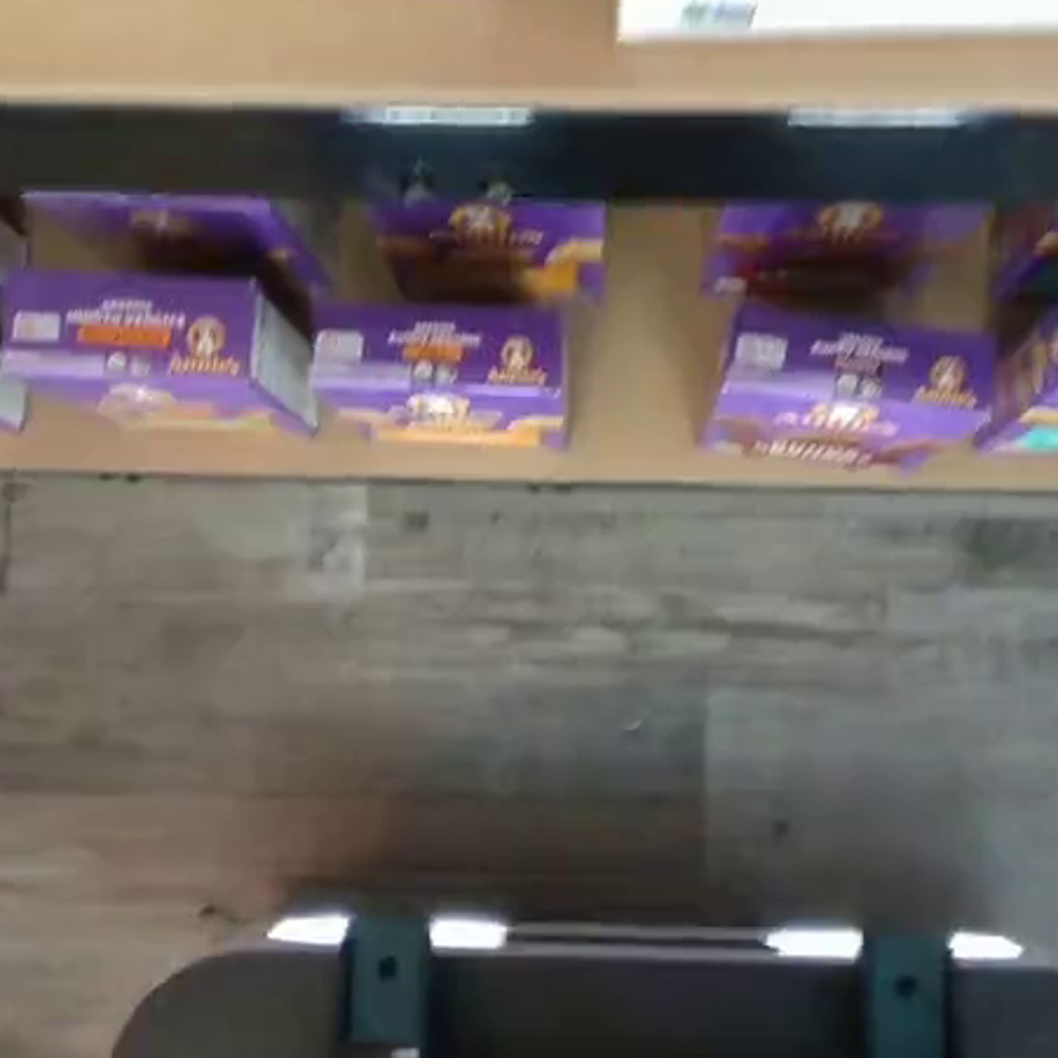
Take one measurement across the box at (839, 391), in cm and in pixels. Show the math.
True size ≈ 13.4 cm
Edges: (725, 375), (988, 412)
Size in the image = sqrt((988 - 725)^2 + (412 - 375)^2) = 266 px
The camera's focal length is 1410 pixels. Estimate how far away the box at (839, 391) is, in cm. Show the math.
Depth = focal length * true size / size in the image = 1410 * 13.4 / 266 = 71.0 cm
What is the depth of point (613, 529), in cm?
100.3
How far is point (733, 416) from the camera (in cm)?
81.5
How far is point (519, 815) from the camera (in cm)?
98.6
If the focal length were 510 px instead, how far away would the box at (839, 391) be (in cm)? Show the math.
Depth = focal length * true size / size in the image = 510 * 13.4 / 266 = 25.7 cm
